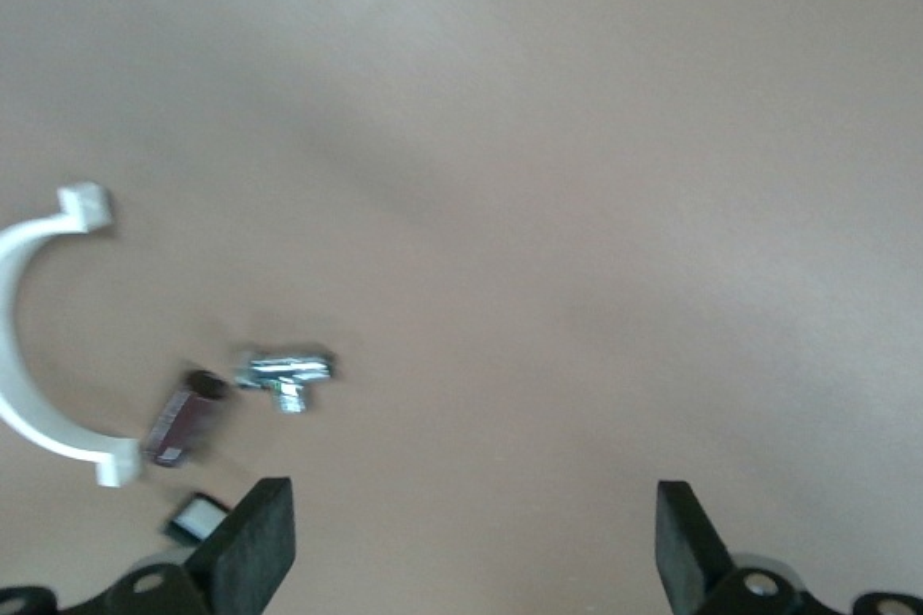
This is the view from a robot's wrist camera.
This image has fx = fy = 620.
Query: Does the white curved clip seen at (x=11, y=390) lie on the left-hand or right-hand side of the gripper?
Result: left
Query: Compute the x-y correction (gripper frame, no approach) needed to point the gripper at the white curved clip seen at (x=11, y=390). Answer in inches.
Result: left: 12.9 inches, then down: 1.3 inches
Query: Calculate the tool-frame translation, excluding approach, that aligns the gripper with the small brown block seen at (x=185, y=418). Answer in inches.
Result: left: 7.9 inches, then down: 1.8 inches
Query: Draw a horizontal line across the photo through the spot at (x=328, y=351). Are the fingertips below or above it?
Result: below
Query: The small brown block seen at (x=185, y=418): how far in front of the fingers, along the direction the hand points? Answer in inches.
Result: about 8.8 inches
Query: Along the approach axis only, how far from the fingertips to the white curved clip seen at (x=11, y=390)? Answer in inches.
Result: about 9.6 inches
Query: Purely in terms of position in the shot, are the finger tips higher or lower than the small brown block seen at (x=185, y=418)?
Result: lower
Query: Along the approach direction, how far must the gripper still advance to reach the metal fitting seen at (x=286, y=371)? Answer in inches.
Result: about 8.8 inches
